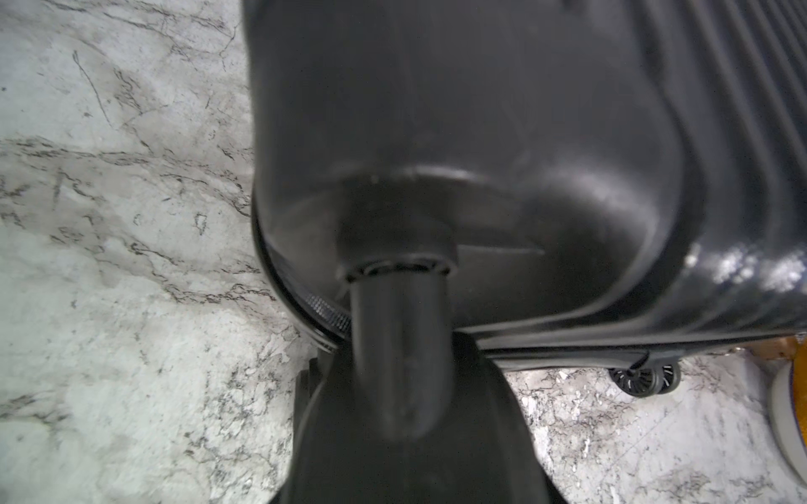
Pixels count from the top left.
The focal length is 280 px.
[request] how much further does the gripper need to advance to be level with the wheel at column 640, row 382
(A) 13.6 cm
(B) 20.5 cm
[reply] A
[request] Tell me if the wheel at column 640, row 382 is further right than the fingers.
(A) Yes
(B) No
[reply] A
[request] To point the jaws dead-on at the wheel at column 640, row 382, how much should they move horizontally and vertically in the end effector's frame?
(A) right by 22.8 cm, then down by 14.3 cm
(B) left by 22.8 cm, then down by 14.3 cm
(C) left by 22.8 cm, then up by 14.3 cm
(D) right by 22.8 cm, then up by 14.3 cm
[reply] A
